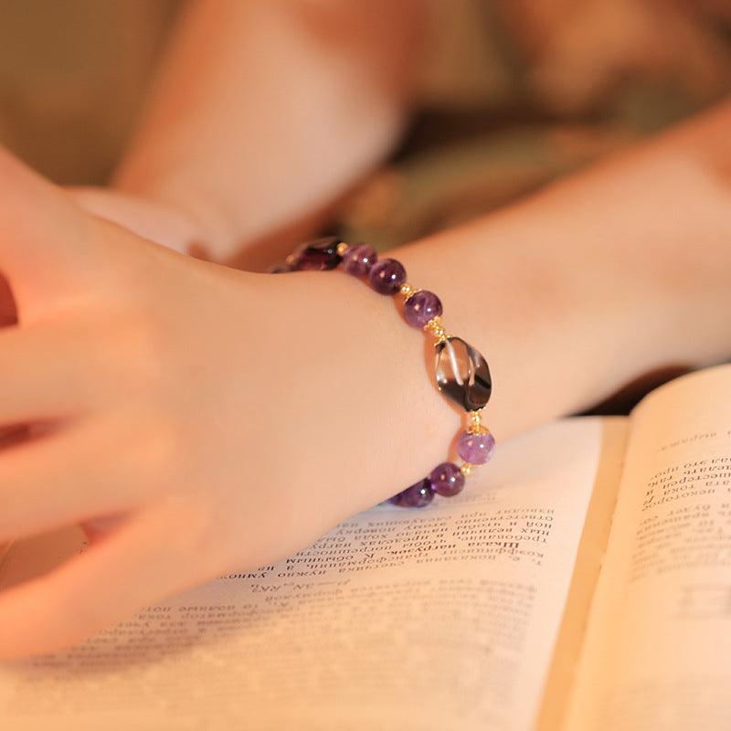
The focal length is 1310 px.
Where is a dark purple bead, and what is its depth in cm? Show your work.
Position in the image: (317, 254)
Edges: (292, 261), (336, 248)
Size in pixels = √((336 - 292)² + (261 - 248)²) = 46 px
True size ≈ 1.0 cm
Depth = focal length × true size / size in pixels = 1310 × 1.0 / 46 = 28.5 cm
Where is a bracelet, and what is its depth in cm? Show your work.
Position in the image: (450, 355)
Edges: (334, 237), (481, 463)
Size in pixels = √((481 - 334)² + (463 - 237)²) = 270 px
True size ≈ 5.8 cm
Depth = focal length × true size / size in pixels = 1310 × 5.8 / 270 = 28.1 cm
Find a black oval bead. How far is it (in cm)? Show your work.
Position in the image: (462, 374)
Edges: (446, 339), (480, 407)
Size in pixels = √((480 - 446)² + (407 - 339)²) = 76 px
True size ≈ 1.6 cm
Depth = focal length × true size / size in pixels = 1310 × 1.6 / 76 = 27.6 cm
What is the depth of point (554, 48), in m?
0.413
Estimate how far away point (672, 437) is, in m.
0.285
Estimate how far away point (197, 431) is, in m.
0.240
